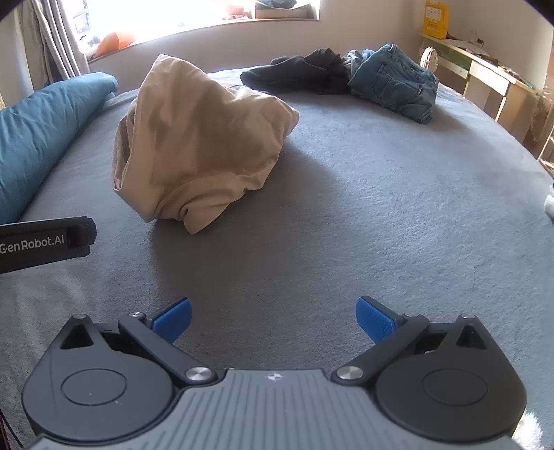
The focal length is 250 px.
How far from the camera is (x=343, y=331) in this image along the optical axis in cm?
25.7

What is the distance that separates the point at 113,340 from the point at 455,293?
336 millimetres

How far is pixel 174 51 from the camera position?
1.12 m

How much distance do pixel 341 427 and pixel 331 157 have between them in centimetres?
43.0

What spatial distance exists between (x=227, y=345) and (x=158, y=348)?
0.644ft

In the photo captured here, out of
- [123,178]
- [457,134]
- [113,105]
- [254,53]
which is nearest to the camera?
[123,178]

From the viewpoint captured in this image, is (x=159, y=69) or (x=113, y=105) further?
(x=113, y=105)

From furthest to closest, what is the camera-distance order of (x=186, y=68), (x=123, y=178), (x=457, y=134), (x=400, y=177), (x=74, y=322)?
(x=457, y=134) → (x=400, y=177) → (x=186, y=68) → (x=123, y=178) → (x=74, y=322)

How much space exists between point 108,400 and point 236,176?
347 mm

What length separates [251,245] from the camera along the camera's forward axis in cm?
32.8

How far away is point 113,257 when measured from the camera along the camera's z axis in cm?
31.3

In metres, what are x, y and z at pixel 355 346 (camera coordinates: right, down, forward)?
(0.081, 0.113, 0.246)

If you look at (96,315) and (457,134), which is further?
(457,134)

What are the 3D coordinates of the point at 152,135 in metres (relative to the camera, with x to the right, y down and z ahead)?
(-0.154, -0.126, 0.278)

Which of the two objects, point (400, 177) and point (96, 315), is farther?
point (400, 177)

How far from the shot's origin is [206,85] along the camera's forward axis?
308mm

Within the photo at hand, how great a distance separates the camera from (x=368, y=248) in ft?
1.02

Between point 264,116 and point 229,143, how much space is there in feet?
0.24

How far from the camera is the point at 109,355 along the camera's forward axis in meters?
0.06

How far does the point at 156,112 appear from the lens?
274 millimetres

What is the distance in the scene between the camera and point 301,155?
0.43m

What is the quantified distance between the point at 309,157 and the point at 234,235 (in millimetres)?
196

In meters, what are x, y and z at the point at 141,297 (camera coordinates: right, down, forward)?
(-0.165, 0.073, 0.280)
